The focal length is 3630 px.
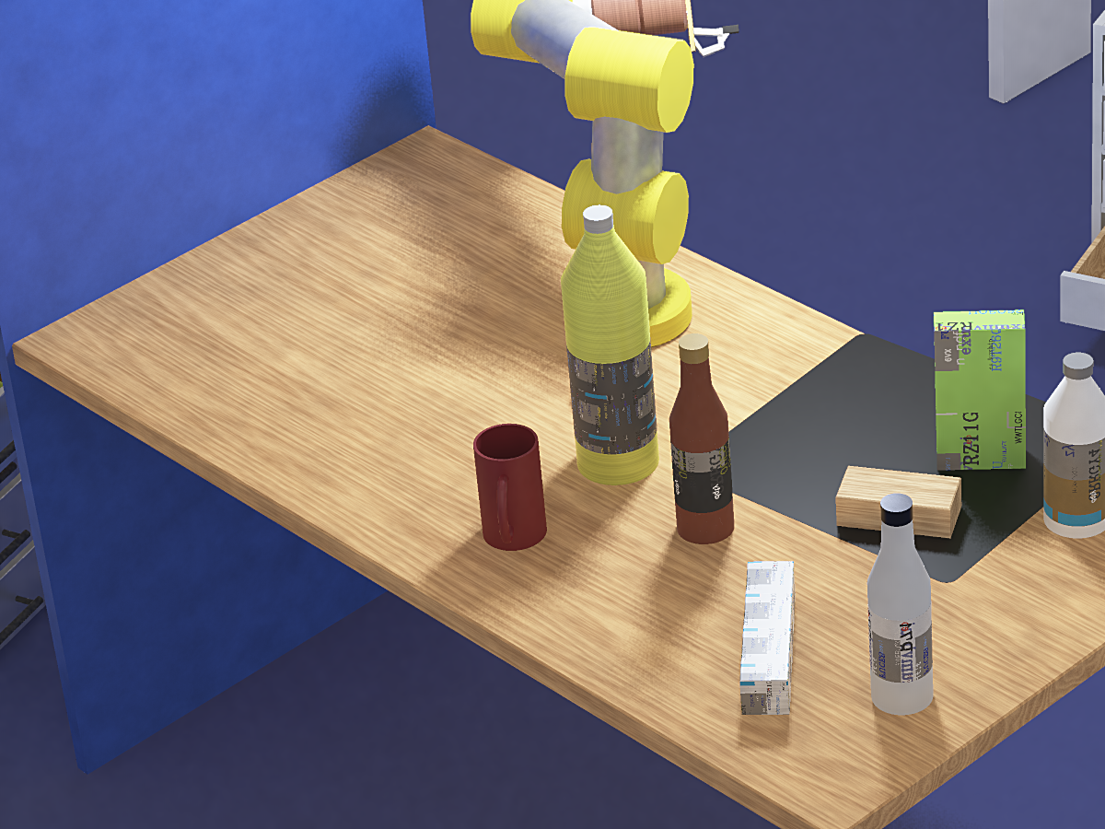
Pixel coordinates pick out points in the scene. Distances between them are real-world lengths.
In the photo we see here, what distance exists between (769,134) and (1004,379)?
1991mm

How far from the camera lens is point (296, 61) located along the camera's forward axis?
4314 mm

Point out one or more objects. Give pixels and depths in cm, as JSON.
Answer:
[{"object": "bottle", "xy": [609, 356], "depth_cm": 375.2}]

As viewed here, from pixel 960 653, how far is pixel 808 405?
0.463 metres

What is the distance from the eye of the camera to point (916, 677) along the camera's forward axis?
3.471 m

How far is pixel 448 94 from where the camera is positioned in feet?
19.289

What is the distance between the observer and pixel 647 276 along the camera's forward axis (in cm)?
403.7

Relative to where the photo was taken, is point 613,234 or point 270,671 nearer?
point 613,234

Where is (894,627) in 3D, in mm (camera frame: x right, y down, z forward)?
(324, 202, 3434)

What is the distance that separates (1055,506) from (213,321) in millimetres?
1042

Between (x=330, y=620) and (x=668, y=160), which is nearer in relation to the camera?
(x=330, y=620)

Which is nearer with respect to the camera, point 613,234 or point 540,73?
point 613,234

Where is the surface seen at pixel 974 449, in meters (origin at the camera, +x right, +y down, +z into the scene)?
(0.442, 0.036, 3.801)

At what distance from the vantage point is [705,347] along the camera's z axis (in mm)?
3634

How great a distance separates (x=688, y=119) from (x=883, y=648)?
7.878 feet

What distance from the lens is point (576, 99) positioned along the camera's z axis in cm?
395.2

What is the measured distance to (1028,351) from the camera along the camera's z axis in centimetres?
513.5

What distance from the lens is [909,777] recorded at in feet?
11.209
